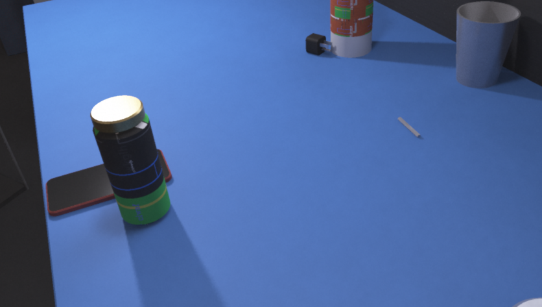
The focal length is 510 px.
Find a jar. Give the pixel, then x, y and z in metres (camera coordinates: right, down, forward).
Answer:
(131,159), at (-0.150, 0.006, 0.546)

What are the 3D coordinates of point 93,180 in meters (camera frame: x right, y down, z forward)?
(-0.235, 0.035, 0.674)

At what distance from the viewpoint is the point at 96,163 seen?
717 millimetres

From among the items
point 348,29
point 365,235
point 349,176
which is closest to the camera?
point 365,235

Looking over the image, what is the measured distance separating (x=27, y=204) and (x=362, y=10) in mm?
1423

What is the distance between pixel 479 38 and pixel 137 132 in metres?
0.518

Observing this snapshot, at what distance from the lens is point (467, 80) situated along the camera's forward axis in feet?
2.637

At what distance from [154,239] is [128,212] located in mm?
44

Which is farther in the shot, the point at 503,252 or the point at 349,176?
the point at 349,176

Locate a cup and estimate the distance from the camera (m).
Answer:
(483, 41), 0.749 m

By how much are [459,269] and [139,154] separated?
1.168 ft

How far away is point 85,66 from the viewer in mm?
983

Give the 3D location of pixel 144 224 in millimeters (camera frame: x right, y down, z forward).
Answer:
(-150, 84, 602)

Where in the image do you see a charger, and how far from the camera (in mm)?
(317, 44), 925 mm

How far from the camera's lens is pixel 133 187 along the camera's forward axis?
1.859ft

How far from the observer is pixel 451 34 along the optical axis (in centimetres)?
94.8

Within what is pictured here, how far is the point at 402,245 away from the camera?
0.550 metres

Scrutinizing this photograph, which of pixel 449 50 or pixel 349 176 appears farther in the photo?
pixel 449 50

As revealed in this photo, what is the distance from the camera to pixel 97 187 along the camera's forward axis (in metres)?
0.661

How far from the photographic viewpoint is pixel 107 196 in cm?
64.5
